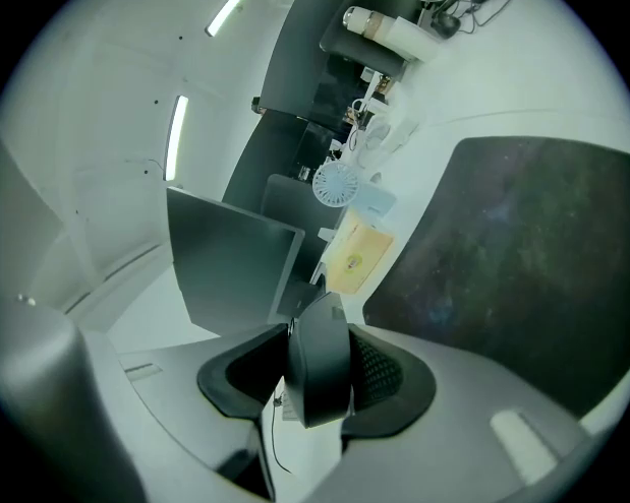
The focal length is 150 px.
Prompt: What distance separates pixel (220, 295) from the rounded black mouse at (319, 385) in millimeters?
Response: 400 millimetres.

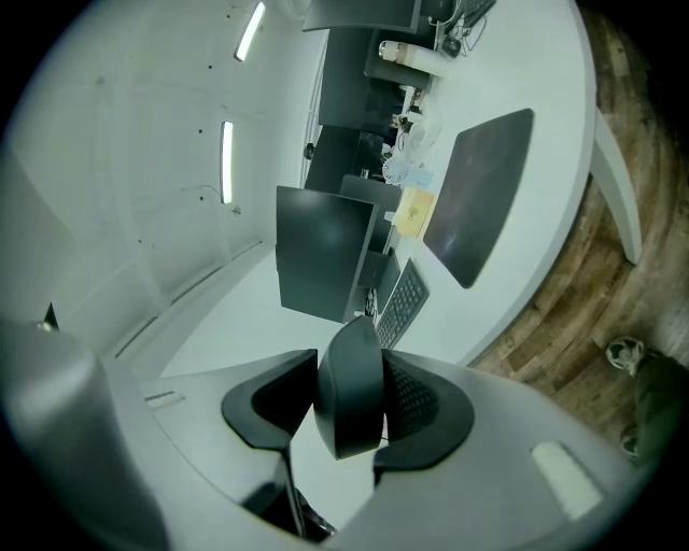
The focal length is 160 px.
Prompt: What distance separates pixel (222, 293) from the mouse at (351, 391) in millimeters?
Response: 2750 millimetres.

